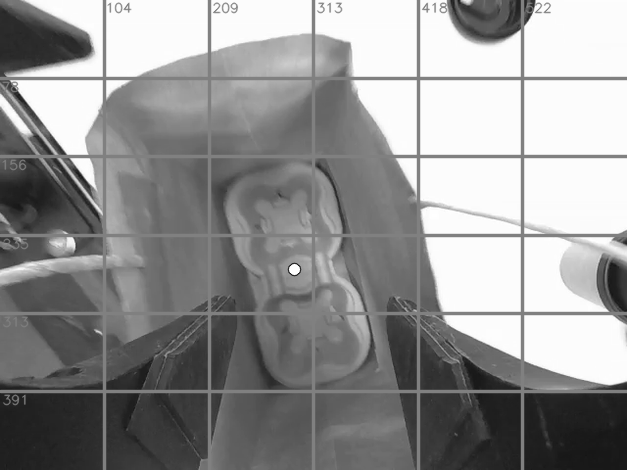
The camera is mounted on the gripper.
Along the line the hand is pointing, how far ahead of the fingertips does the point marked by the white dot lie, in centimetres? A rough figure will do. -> 14
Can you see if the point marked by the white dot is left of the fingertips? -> Yes.
